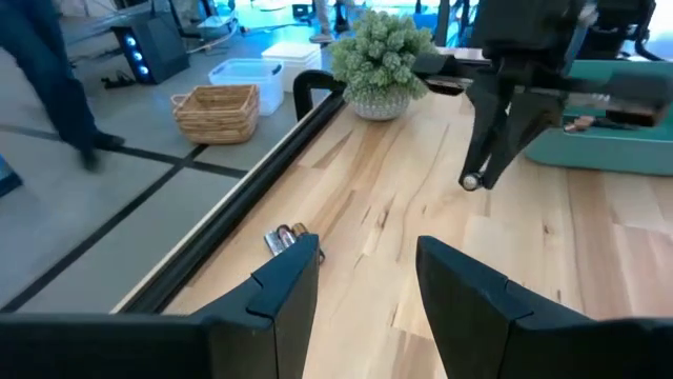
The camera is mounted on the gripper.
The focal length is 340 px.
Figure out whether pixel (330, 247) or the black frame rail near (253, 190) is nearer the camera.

Pixel (330, 247).

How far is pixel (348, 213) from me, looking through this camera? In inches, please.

Approximately 14.5 inches.

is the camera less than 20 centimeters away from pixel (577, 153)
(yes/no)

No.

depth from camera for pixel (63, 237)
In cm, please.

Approximately 159.7 centimeters.

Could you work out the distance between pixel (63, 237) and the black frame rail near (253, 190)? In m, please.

Approximately 1.721 meters.

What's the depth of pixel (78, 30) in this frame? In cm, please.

Approximately 254.2 centimeters.

